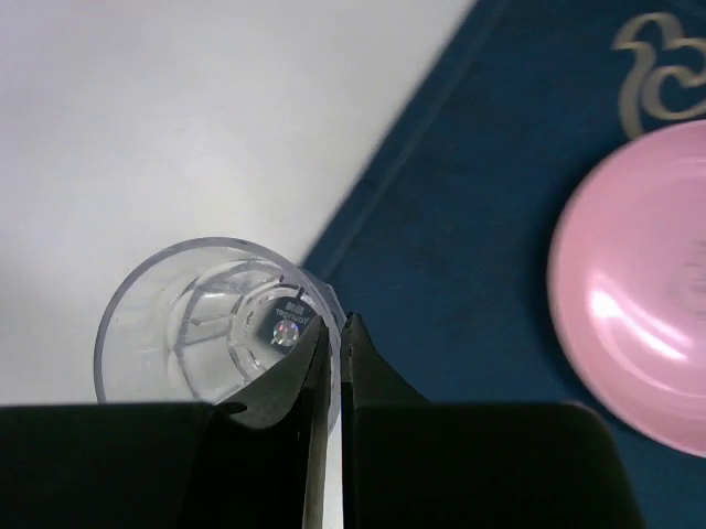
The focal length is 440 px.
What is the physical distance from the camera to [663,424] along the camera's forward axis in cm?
25.4

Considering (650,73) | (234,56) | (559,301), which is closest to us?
(559,301)

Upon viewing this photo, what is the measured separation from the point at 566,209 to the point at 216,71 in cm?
27.2

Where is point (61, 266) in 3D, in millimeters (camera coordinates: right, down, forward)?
(-225, -1, 331)

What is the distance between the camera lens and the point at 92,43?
1.126ft

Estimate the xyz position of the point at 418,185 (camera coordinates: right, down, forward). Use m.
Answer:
(0.044, -0.057, 0.301)

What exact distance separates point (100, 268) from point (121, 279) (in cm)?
2.0

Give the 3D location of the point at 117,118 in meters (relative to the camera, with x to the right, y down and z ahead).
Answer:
(-0.184, -0.116, 0.335)

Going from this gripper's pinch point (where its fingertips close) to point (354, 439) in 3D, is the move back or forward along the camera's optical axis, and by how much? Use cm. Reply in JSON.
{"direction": "back", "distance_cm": 11.7}

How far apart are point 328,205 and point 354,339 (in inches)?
8.10

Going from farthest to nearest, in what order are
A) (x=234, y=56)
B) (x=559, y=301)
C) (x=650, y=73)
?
(x=234, y=56)
(x=650, y=73)
(x=559, y=301)

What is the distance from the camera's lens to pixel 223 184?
1.050 feet

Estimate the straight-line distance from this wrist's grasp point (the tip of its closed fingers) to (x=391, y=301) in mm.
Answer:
151

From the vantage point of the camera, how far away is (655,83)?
28.8 cm

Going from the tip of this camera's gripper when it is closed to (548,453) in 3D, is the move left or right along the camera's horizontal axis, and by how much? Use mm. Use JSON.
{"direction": "right", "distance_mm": 19}

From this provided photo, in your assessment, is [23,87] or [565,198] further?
[23,87]

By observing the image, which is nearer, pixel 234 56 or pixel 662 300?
pixel 662 300

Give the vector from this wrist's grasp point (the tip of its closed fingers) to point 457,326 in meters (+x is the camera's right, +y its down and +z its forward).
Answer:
(0.073, 0.020, 0.141)

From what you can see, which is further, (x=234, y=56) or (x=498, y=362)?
(x=234, y=56)

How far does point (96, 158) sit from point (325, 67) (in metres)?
0.190

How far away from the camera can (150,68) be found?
13.18 inches

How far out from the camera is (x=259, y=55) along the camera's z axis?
12.79 inches

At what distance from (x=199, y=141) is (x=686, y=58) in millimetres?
342

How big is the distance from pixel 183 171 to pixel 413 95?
17.7 centimetres

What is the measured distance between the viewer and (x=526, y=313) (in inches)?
11.24

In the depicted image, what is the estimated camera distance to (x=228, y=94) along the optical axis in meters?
0.325

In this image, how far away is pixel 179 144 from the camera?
32.7 cm
